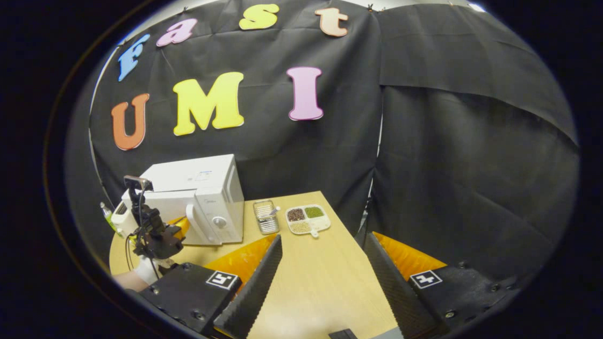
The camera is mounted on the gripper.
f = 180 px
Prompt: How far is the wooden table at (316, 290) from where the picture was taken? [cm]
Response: It's roughly 34.9cm from the lens.

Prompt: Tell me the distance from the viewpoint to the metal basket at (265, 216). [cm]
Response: Somewhere near 59.6cm.

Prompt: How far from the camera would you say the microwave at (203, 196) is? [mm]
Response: It's 415mm away.

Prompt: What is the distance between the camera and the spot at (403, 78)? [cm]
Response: That's 61.9cm.

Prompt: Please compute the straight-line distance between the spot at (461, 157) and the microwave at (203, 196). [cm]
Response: Straight line: 88.9cm.

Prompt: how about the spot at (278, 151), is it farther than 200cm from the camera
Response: No

